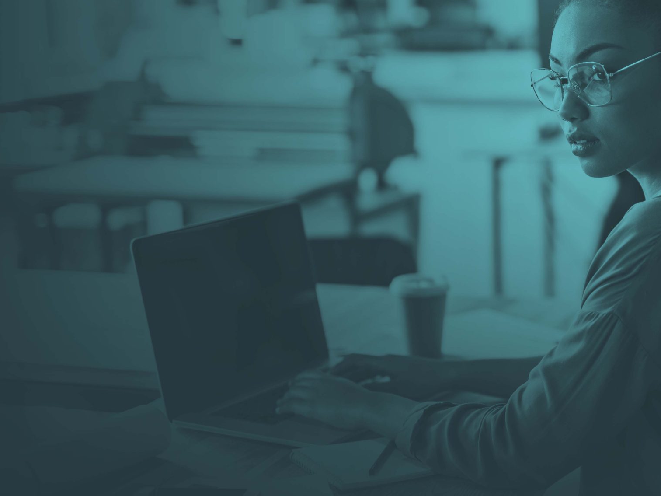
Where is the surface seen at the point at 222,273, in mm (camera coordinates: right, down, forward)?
(-131, 31, 1254)

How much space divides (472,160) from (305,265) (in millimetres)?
4708

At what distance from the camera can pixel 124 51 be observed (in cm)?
588

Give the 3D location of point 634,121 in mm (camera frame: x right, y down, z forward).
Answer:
(291, -121, 958)

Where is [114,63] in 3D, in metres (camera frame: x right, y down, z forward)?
(-1.07, -0.92, 5.11)

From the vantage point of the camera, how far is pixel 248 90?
18.8ft

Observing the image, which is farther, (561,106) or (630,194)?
(630,194)

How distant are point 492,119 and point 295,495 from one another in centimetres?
619

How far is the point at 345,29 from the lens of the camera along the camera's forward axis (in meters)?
8.25

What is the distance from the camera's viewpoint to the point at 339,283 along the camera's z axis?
2.12m

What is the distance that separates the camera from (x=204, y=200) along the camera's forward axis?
3.00 metres

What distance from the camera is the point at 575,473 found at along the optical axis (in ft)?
8.05

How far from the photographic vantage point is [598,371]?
87 centimetres

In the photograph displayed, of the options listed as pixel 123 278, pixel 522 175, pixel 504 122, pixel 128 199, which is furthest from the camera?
pixel 504 122

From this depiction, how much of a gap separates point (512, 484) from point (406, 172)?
5193 millimetres

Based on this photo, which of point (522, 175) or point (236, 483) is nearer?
point (236, 483)

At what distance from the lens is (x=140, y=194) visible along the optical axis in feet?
9.84

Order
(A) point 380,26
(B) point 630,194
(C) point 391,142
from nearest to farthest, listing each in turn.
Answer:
(B) point 630,194, (C) point 391,142, (A) point 380,26

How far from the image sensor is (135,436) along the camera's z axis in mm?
1048

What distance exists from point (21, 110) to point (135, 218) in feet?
3.23

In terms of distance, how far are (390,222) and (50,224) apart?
2.08 meters

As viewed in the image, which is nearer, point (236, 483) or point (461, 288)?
point (236, 483)

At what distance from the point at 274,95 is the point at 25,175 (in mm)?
2699
